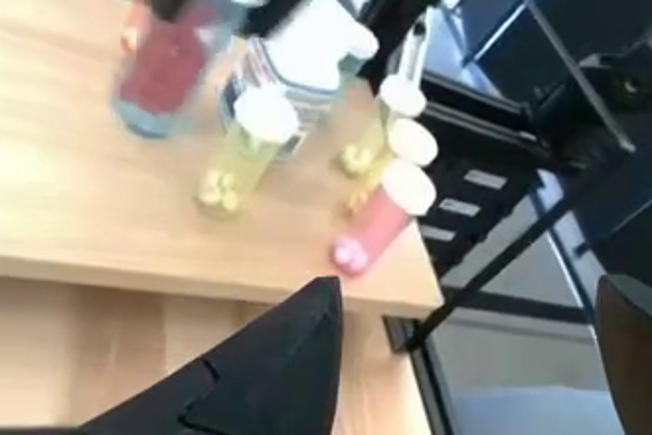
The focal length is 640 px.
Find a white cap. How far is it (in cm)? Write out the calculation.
Position in the image: (407, 184)
Edge pixels: (388, 166), (430, 208)
Size in pixels = √((430 − 388)² + (208 − 166)²) = 59 px
Real size ≈ 2.7 cm
Depth = focal length × real size / size in pixels = 640 × 2.7 / 59 = 29.3 cm
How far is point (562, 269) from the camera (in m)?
2.216
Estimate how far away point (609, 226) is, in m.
2.192
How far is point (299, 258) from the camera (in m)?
0.313
